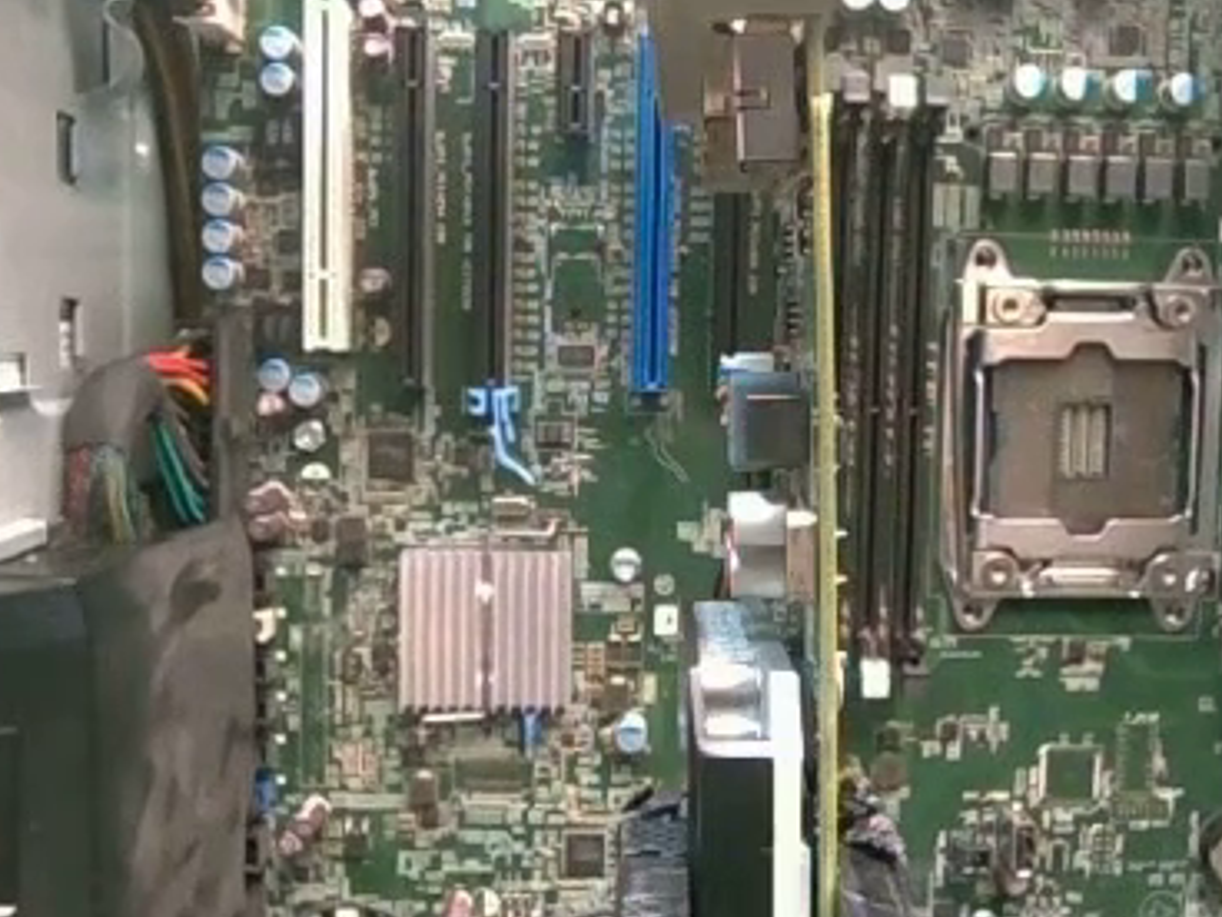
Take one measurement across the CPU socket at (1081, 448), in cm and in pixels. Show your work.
True size ≈ 8.2 cm
Opposite edges: (1079, 594), (1084, 282)
Size in pixels = √((1084 − 1079)² + (594 − 282)²) = 312 px
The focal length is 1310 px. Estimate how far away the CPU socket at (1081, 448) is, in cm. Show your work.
Depth = focal length × true size / size in pixels = 1310 × 8.2 / 312 = 34.4 cm
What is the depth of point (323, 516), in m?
0.337
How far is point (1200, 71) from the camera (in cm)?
34.1
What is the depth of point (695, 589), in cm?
34.5
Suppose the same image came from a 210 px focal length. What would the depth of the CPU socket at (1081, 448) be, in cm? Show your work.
Depth = focal length × true size / size in pixels = 210 × 8.2 / 312 = 5.5 cm
